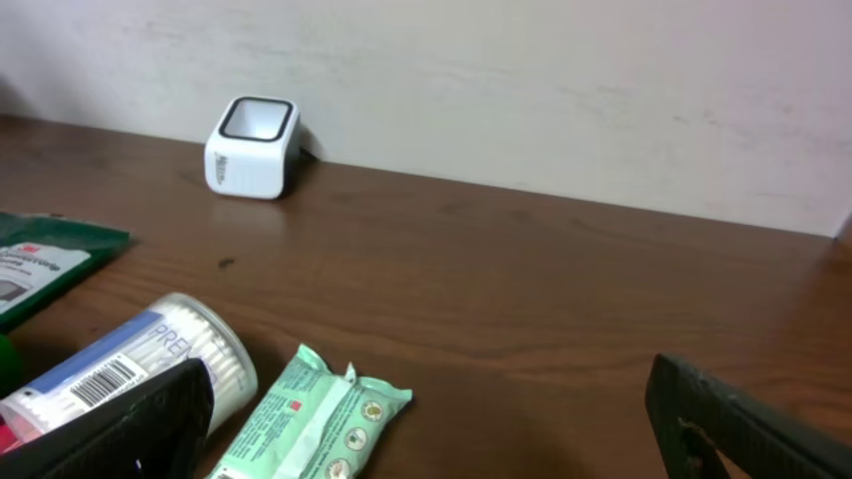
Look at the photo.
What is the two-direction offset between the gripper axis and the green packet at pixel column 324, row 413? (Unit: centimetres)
It's 5.6 cm to the left and 11.9 cm down.
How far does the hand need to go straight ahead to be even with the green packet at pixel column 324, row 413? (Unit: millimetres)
Still 107 mm.
